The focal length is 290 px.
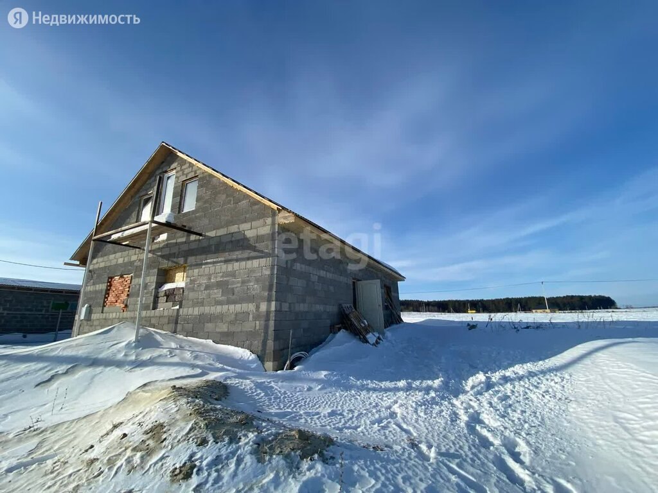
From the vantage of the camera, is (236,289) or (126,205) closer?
(236,289)

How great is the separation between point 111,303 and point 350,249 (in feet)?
28.6

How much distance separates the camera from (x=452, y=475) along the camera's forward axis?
268 centimetres

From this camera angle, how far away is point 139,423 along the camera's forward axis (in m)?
3.18

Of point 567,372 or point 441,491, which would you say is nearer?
point 441,491

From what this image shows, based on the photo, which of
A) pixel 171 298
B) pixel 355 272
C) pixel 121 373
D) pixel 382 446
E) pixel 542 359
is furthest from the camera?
pixel 355 272

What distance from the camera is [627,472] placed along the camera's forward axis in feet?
9.45

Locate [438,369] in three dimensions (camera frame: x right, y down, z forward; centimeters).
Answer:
(270, 304, 724)

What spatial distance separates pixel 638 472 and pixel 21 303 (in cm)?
2188

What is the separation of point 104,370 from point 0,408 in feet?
4.37

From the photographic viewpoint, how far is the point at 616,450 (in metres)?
3.25

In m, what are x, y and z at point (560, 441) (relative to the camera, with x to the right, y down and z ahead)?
(2.91, 2.46, 3.69)

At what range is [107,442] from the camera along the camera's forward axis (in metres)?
3.01

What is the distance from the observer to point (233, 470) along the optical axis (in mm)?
2316

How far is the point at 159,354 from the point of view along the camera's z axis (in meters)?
6.30

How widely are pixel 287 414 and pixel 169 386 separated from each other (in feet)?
6.52

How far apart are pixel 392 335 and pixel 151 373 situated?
26.9ft

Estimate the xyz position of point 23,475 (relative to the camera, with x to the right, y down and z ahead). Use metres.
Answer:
(-2.95, 2.21, 2.83)

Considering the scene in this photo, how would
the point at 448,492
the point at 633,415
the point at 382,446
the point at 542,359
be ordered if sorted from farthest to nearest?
1. the point at 542,359
2. the point at 633,415
3. the point at 382,446
4. the point at 448,492

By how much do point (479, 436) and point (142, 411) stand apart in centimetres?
430

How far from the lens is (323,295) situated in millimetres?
9055

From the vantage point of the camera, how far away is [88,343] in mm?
6430
